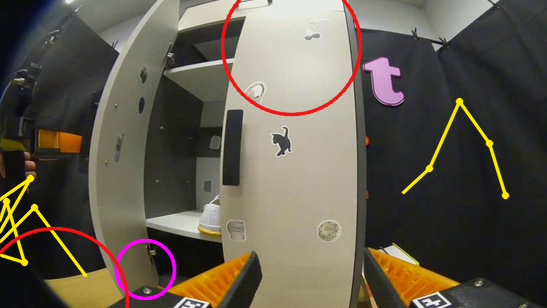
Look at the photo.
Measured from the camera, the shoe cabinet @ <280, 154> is 376mm away.
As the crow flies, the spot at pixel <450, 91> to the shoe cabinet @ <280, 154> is 952mm.
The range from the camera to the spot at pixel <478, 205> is 520mm.
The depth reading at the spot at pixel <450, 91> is 716mm.
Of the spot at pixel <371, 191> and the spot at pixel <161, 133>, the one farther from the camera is the spot at pixel <371, 191>.
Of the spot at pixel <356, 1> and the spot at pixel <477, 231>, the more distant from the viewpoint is the spot at pixel <356, 1>.
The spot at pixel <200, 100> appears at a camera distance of 782mm.
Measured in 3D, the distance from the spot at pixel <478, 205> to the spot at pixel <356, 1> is 1927mm.
